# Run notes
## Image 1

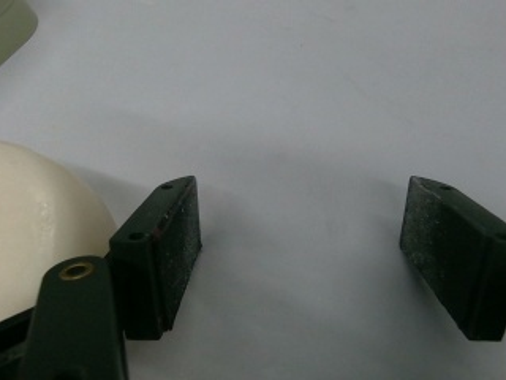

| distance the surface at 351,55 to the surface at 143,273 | 0.124 meters |
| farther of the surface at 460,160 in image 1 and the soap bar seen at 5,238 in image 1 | the surface at 460,160 in image 1 |
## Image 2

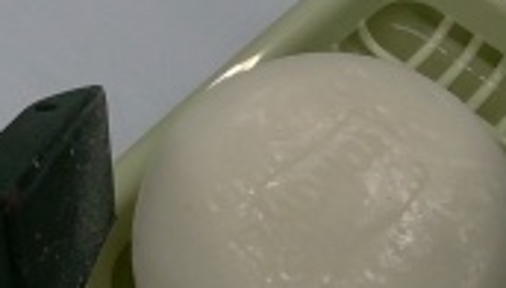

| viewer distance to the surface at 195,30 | 0.182 meters |
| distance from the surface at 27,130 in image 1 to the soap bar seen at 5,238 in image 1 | 0.077 meters |
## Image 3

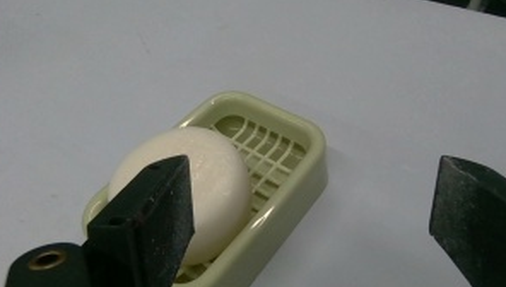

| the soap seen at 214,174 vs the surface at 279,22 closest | the soap seen at 214,174 |
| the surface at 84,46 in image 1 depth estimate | 0.154 meters |
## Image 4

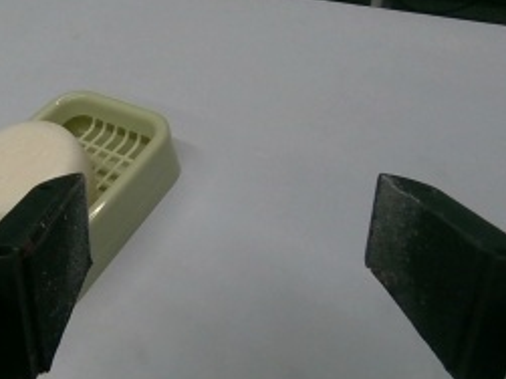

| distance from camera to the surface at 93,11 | 0.389 meters |
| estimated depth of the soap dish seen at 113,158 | 0.243 meters |
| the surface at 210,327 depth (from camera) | 0.195 meters |
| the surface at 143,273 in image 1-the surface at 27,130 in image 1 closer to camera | the surface at 143,273 in image 1 |
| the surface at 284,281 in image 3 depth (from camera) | 0.184 meters |
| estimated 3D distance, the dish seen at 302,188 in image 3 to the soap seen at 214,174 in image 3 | 0.048 meters |
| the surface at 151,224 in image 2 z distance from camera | 0.105 meters |
